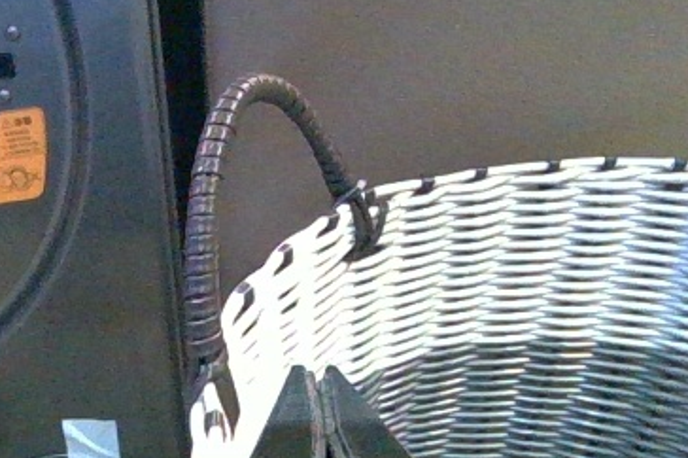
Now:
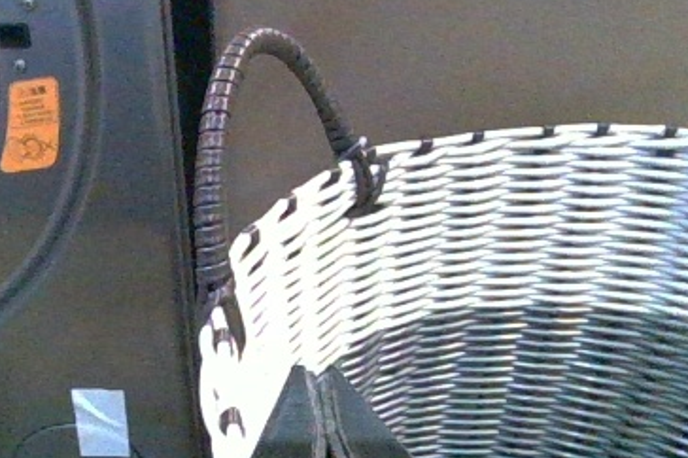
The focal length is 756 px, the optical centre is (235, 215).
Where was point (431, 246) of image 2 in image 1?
[432, 284]
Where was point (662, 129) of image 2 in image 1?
[671, 162]
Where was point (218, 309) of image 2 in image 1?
[210, 385]
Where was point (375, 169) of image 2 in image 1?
[374, 211]
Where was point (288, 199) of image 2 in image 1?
[284, 251]
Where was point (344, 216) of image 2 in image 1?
[343, 261]
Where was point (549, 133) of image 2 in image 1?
[554, 168]
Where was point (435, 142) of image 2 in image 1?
[437, 181]
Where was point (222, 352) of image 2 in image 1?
[214, 437]
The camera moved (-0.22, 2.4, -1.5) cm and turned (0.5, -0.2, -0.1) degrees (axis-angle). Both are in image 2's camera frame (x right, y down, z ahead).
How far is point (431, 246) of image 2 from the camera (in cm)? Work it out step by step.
Same point in image 1: (432, 284)
Lens distortion: small
Without the rotation = (432, 284) rotated by (-0.5, 0.2, 0.1) degrees = (435, 291)
Parallax in y = 291 − 246 = 45 px
Pixels from centre = 291 − 215 = 76 px
Depth = (focal length × move down − pixels from centre × move ahead) / parallax = (756 × 2.4 − 76 × (-1.5)) / 45 = (1814.4 − (-114)) / 45 = 1928.4 / 45 = 42.9 cm
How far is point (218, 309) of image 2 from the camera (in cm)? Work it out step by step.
Same point in image 1: (210, 385)
Lens distortion: small
Without the rotation = (210, 385) rotated by (-0.5, 0.2, 0.1) degrees = (212, 392)
Parallax in y = 392 − 309 = 83 px
Pixels from centre = 392 − 215 = 177 px
Depth = (focal length × move down − pixels from centre × move ahead) / parallax = (756 × 2.4 − 177 × (-1.5)) / 83 = (1814.4 − (-265.5)) / 83 = 2079.9 / 83 = 25.1 cm
